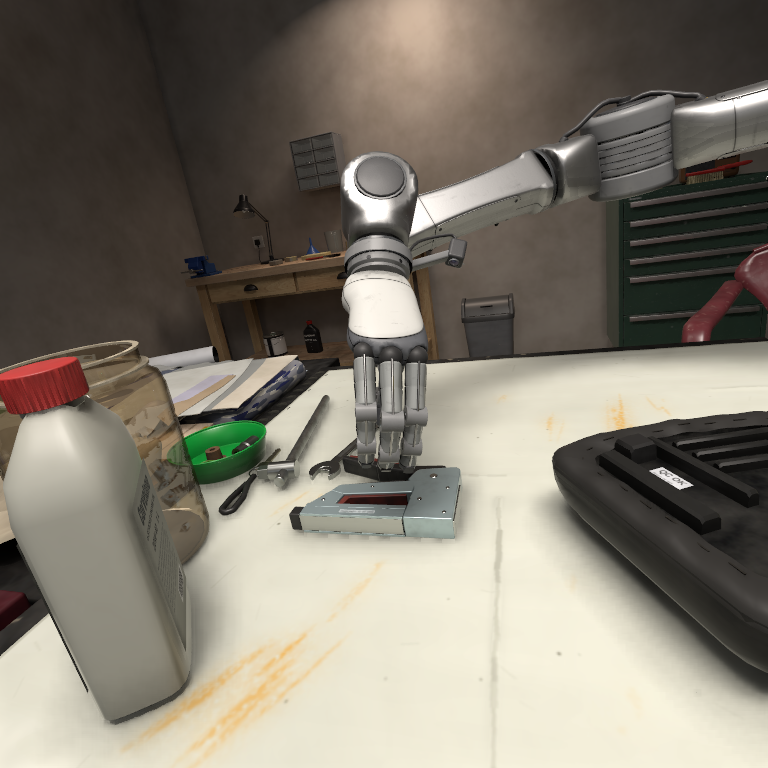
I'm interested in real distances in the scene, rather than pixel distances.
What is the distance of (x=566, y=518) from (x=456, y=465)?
0.484 ft

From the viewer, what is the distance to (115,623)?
29.0cm

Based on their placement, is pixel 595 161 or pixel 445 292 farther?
pixel 445 292

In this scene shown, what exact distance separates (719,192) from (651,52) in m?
0.91

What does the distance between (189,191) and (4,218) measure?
1440mm

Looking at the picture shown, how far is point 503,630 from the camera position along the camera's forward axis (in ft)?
1.08

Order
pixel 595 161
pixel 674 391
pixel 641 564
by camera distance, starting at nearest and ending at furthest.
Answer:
pixel 641 564, pixel 595 161, pixel 674 391

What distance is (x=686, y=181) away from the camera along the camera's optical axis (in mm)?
2557

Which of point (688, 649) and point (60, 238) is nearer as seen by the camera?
point (688, 649)

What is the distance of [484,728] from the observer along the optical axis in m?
0.27

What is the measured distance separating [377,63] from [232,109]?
1.04 metres

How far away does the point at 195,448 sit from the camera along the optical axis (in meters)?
0.68

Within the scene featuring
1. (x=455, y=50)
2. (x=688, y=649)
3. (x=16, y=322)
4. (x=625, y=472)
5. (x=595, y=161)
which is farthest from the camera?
(x=455, y=50)

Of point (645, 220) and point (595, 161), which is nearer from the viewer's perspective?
point (595, 161)

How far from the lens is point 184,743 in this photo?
11.41 inches

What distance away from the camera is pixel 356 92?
9.812 ft

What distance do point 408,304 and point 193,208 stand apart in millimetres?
3681

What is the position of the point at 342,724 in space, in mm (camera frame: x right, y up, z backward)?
(-25, -203, -285)

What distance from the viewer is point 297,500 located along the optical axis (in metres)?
0.53

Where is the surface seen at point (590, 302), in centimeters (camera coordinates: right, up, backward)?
(131.1, 51.8, -304.7)

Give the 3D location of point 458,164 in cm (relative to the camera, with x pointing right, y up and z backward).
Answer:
(46.2, 136.1, -297.6)

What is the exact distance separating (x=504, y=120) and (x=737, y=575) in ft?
10.16

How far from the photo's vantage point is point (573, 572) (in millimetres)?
370
